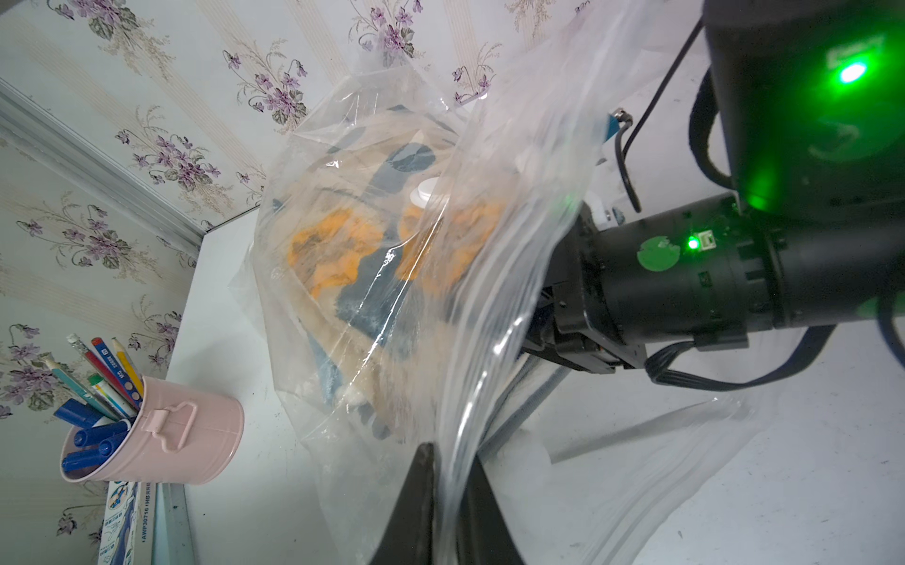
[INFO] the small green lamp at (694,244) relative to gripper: 0.100 meters right, then 0.042 meters up, then 0.058 meters forward
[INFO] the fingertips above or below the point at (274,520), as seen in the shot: above
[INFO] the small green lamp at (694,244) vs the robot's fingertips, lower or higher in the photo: higher
